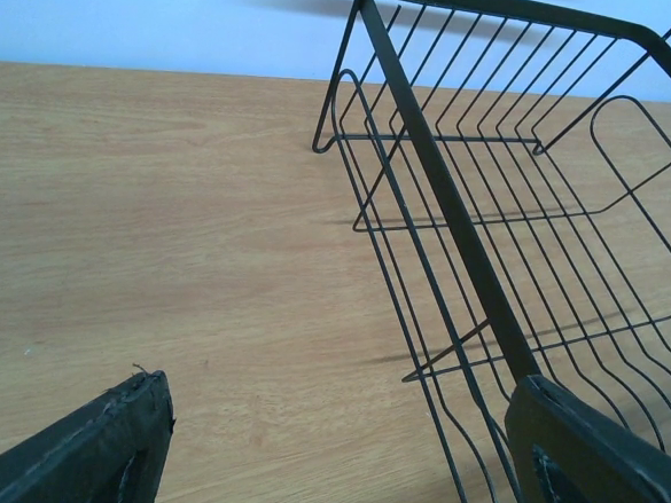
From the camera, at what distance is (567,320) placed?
398mm

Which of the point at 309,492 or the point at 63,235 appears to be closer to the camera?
the point at 309,492

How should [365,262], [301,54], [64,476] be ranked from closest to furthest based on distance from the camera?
[64,476] → [365,262] → [301,54]

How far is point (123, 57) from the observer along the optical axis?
387 mm

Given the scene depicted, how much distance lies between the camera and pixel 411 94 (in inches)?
9.33

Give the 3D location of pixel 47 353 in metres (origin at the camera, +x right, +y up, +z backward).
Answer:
(-0.170, -0.060, -0.264)

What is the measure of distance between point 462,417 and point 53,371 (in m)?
0.27

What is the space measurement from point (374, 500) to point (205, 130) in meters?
0.31

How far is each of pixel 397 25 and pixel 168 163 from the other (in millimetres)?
257

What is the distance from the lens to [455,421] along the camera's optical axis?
0.32 meters

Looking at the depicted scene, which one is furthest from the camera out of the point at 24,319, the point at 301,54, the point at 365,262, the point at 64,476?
the point at 301,54

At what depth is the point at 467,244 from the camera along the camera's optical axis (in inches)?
7.91

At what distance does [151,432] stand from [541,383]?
75 mm

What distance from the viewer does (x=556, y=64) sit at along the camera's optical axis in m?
0.55

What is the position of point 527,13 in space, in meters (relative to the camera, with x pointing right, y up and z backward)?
(0.148, 0.184, -0.340)

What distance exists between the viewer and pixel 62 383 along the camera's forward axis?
0.850 feet

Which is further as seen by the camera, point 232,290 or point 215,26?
point 215,26

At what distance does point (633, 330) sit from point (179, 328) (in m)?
0.39

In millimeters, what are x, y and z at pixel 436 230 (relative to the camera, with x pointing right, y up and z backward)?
(90, 19, -403)

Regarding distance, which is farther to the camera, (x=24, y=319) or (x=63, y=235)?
(x=63, y=235)

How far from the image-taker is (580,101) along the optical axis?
0.61 metres

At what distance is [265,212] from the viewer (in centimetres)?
36.1

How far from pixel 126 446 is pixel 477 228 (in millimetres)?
390
